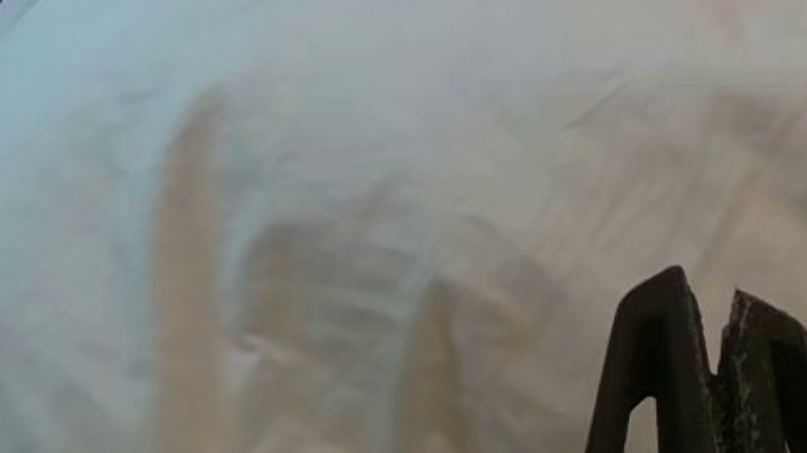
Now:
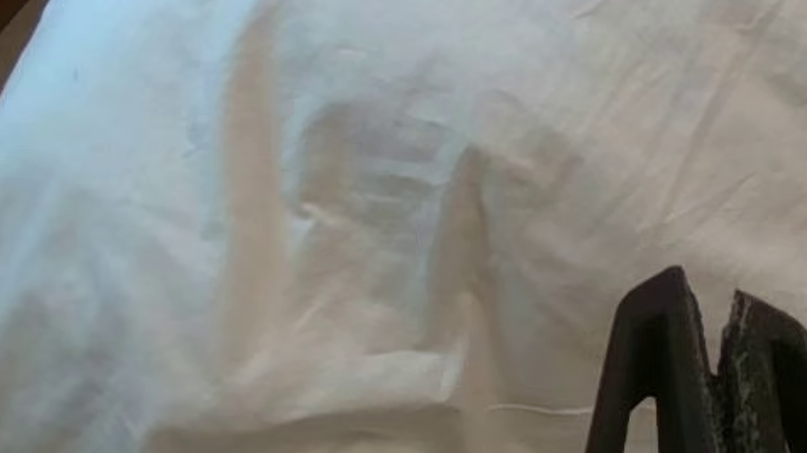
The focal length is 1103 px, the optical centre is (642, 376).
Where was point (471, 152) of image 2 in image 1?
[438, 285]
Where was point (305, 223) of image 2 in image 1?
[249, 358]
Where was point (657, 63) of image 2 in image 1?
[656, 181]
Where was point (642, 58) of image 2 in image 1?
[638, 175]
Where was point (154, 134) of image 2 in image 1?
[74, 255]
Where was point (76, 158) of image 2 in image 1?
out of view
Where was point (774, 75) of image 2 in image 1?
[792, 194]
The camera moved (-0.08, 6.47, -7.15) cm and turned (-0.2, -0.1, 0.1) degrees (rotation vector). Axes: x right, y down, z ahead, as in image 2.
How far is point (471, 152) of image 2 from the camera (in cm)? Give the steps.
Same point in image 1: (438, 285)
Lens distortion: small
With the camera's turn undone = (438, 285) rotated by (0.2, 0.1, -0.1) degrees = (440, 282)
Parallax in y = 282 - 152 = 130 px
Pixels from centre = 282 - 376 = -94 px
Depth = (focal length · move down - pixels from centre · move ahead) / parallax = (1103 · 6.47 - (-94) · (-7.15)) / 130 = (7136.41 - 672.1) / 130 = 6464.31 / 130 = 49.7 cm
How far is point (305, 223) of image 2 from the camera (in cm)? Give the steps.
Same point in image 1: (249, 358)
Lens distortion: small
With the camera's turn undone = (249, 358) rotated by (0.2, 0.1, -0.1) degrees = (251, 355)
Parallax in y = 355 - 223 = 132 px
Pixels from centre = 355 - 376 = -21 px
Depth = (focal length · move down - pixels from centre · move ahead) / parallax = (1103 · 6.47 - (-21) · (-7.15)) / 132 = (7136.41 - 150.15) / 132 = 6986.26 / 132 = 52.9 cm
